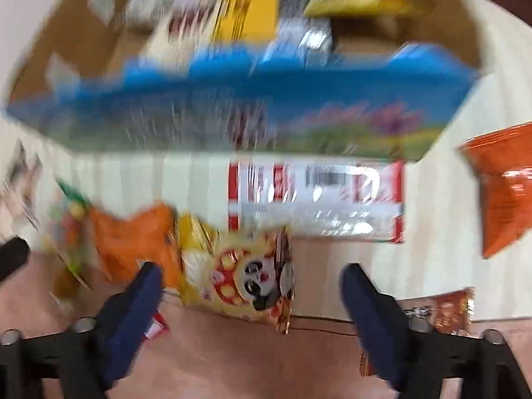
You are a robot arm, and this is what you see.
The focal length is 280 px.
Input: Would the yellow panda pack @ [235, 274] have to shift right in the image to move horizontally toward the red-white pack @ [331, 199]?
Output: yes
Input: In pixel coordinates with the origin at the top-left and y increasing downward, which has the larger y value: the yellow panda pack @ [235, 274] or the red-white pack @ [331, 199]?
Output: the yellow panda pack
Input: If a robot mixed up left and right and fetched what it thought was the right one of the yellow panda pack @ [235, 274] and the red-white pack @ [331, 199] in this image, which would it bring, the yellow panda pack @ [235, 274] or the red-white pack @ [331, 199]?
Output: the yellow panda pack
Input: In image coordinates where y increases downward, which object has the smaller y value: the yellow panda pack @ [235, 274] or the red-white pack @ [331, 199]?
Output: the red-white pack
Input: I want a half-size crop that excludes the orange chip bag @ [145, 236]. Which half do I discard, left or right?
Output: left
